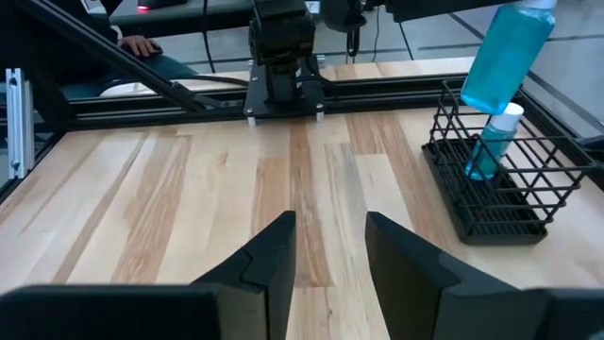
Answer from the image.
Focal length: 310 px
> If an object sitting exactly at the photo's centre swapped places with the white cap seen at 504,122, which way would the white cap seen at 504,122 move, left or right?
left
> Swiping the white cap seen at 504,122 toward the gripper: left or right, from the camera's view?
left
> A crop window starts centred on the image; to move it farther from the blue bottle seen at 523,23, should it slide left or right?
left
